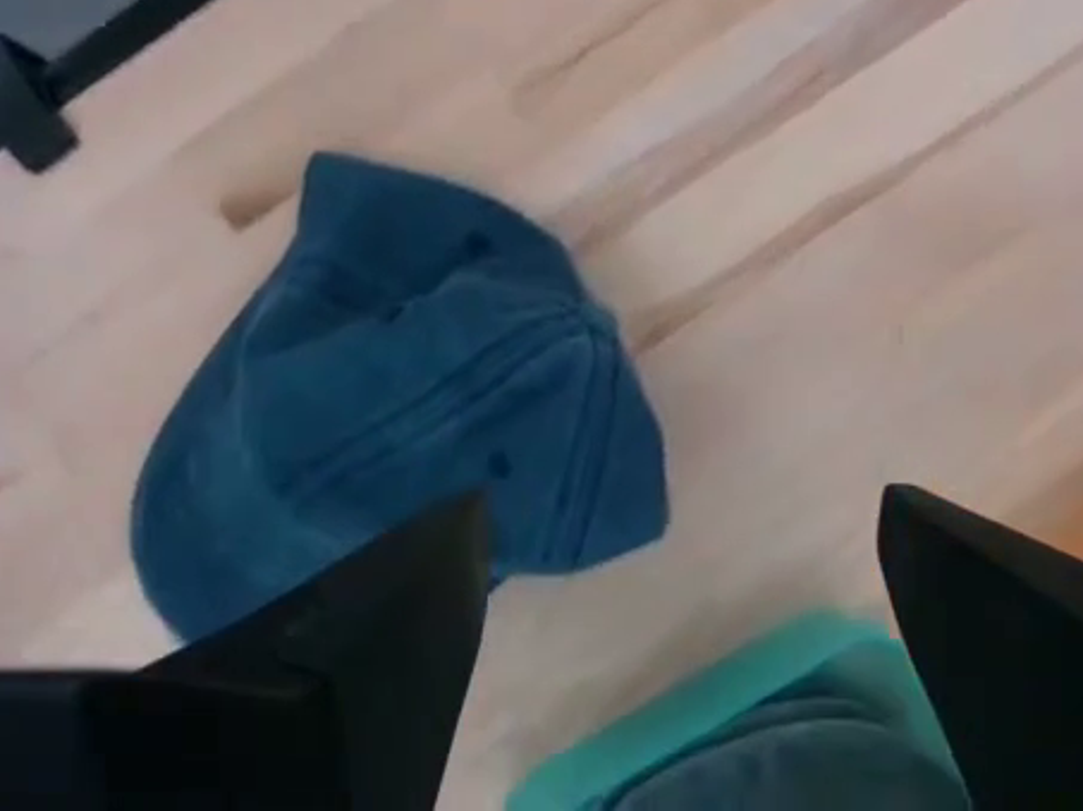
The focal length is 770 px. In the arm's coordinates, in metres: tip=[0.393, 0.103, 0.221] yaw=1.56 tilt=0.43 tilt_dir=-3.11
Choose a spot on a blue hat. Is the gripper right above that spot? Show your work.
Blue hat: at (414, 379)
Going straight down, the gripper lands at: (647, 475)
Gap right in the picture ≈ -0.076 m
Gap up in the picture ≈ 0.031 m
Picture right, in the arm's axes = (cos(yaw), sin(yaw)) = (cos(1.56), sin(1.56)) = (0.011, 1.000)
Picture up, in the arm's axes = (-sin(yaw), cos(yaw)) = (-1.000, 0.011)
Move = gap right · picture right + gap up · picture up = -0.076 · (0.011, 1.000) + 0.031 · (-1.000, 0.011) = (-0.032, -0.076) m
Target = tip + move = (0.393, 0.103) + (-0.032, -0.076) = (0.361, 0.027) m
Distance to move = √((-0.032)² + (-0.076)²) = 0.082 m
Lined up (within 0.02 m)? 0.082 ≥ 0.02, so no
